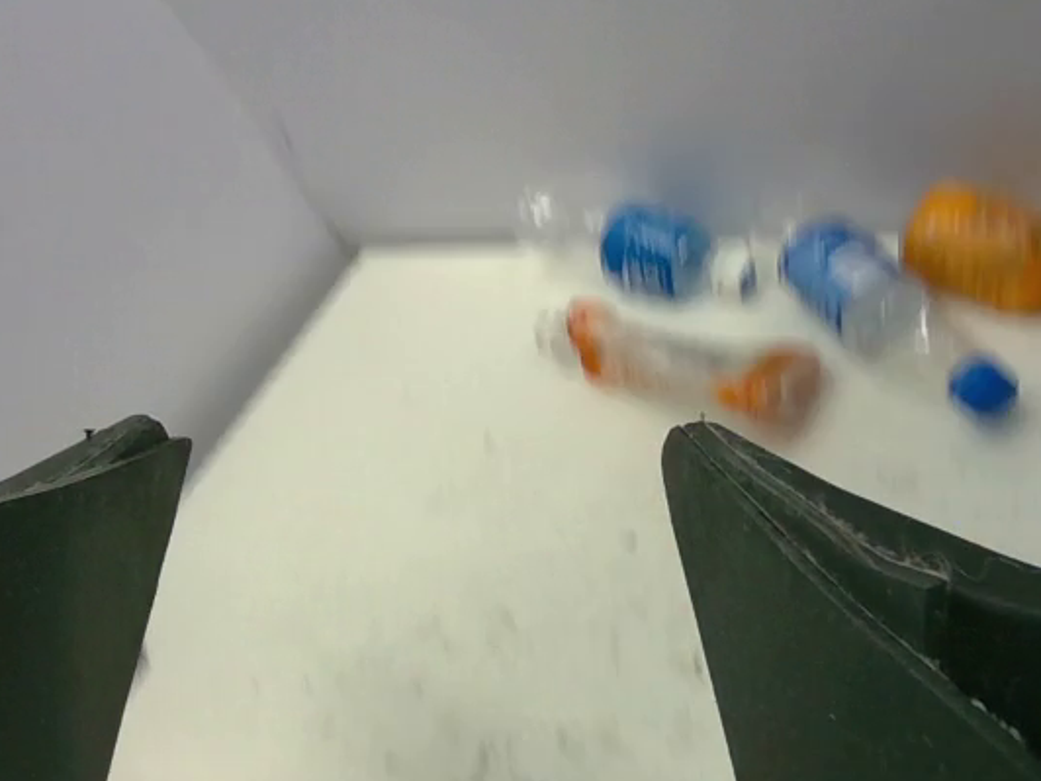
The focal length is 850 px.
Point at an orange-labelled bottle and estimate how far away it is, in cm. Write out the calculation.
Location: (995, 253)
Endpoints: (1000, 307), (1033, 209)
Span in pixels = √((1033 − 1000)² + (307 − 209)²) = 103 px
Real span ≈ 6.0 cm
Depth = focal length × real span / span in pixels = 850 × 6.0 / 103 = 49.5 cm
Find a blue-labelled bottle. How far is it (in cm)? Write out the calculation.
Location: (861, 294)
Endpoints: (864, 357), (927, 294)
Span in pixels = √((927 − 864)² + (357 − 294)²) = 89 px
Real span ≈ 5.4 cm
Depth = focal length × real span / span in pixels = 850 × 5.4 / 89 = 51.6 cm
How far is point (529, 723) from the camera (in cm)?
48.3
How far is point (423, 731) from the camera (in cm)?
51.2
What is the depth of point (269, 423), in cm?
82.7
